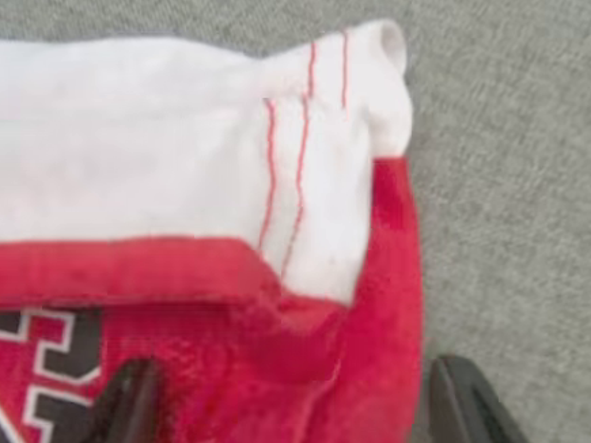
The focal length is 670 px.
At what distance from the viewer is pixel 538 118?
0.113m

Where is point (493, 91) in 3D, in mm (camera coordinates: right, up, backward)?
(33, 21, -117)

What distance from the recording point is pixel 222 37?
12.4 cm

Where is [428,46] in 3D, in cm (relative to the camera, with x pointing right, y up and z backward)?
(2.3, 3.0, -12.3)

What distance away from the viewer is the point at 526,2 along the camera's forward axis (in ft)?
0.421

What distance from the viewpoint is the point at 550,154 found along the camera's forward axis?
10.9 centimetres

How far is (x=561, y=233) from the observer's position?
0.332ft

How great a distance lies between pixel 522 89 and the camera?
0.117 metres

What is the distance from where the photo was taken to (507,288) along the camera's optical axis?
0.097m

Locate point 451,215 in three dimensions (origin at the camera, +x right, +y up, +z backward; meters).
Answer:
(0.024, 0.001, -0.105)

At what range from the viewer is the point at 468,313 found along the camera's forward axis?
0.095 metres

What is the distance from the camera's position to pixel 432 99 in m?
0.117
